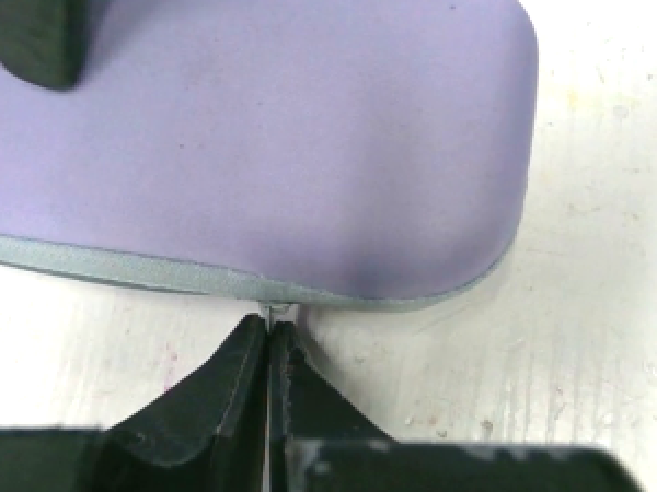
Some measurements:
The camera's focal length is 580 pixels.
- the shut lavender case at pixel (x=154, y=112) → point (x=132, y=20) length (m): 0.021
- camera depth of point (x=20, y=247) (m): 0.114
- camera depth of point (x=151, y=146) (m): 0.111
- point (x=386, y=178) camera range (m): 0.110
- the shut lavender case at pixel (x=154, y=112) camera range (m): 0.112
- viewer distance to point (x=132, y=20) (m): 0.116
